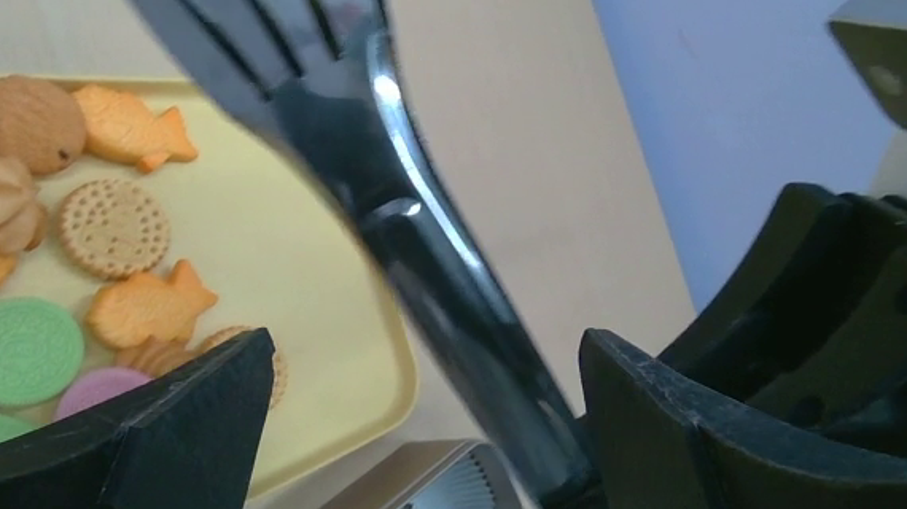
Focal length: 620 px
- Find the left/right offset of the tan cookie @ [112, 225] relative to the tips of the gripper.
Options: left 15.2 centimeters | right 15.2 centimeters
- left 15.2 centimeters
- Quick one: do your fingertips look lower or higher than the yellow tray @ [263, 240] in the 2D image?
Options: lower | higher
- lower
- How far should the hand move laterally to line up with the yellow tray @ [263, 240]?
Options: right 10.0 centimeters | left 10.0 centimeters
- left 10.0 centimeters
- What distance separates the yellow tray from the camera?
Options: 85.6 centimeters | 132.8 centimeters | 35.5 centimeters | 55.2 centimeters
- 35.5 centimeters
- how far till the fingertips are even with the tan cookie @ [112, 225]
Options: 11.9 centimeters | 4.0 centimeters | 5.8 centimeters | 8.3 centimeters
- 11.9 centimeters
